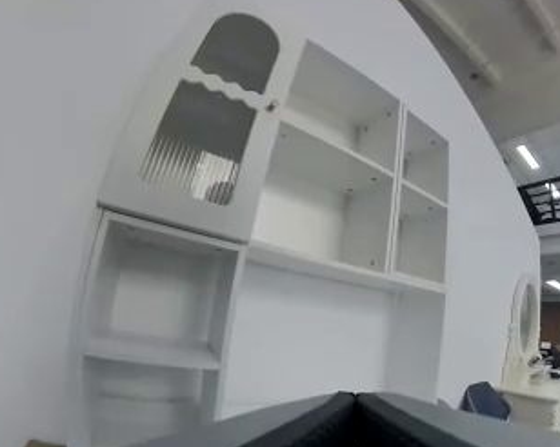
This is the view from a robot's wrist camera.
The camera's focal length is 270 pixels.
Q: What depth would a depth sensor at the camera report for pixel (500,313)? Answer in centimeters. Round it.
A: 137 centimetres
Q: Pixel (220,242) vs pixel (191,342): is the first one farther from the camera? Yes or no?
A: No
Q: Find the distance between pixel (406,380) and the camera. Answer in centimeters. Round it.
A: 84 centimetres
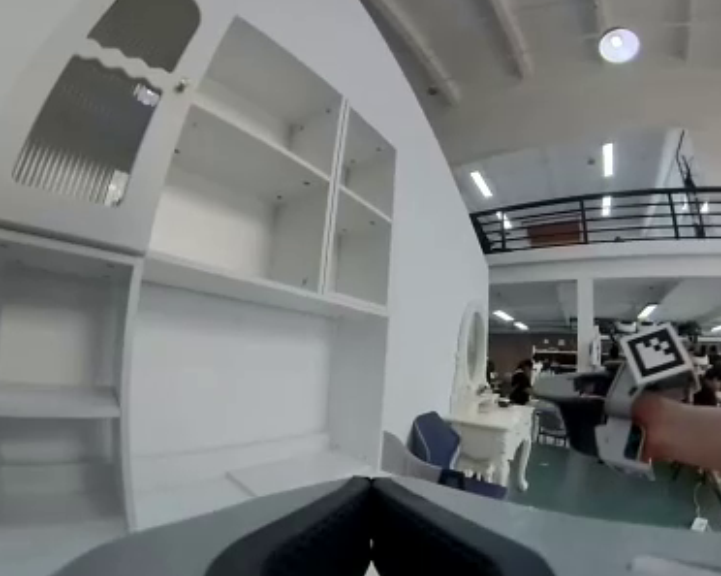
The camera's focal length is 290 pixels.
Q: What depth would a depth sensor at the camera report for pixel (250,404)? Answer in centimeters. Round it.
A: 80 centimetres
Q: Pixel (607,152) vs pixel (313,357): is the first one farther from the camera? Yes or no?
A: Yes
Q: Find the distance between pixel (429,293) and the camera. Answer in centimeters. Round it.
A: 172 centimetres
